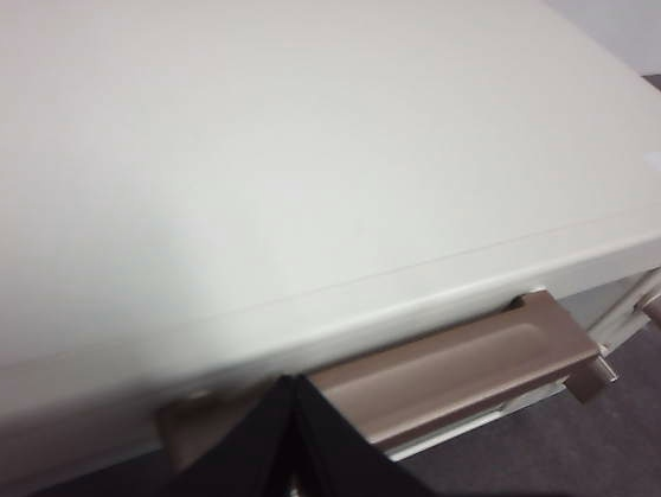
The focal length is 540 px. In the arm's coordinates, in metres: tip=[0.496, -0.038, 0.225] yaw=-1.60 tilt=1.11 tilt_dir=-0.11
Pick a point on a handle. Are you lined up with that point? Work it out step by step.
Handle: at (462, 369)
Where the gripper would land, going straight down: (296, 414)
Offset right in the picture: about 0.050 m
Offset up in the picture: about 0.024 m
Picture right, in the arm's axes = (cos(yaw), sin(yaw)) = (cos(-1.60), sin(-1.60)) = (-0.029, -1.000)
Picture up, in the arm's axes = (-sin(yaw), cos(yaw)) = (1.000, -0.029)
Move = offset right * picture right + offset up * picture up = 0.050 * (-0.029, -1.000) + 0.024 * (1.000, -0.029) = (0.023, -0.051) m
Goal = tip + move = (0.496, -0.038) + (0.023, -0.051) = (0.519, -0.089) m
Length of the move = sqrt(0.023^2 + (-0.051)^2) = 0.056 m
Lined up (within 0.02 m)? 0.056 >= 0.02, so no
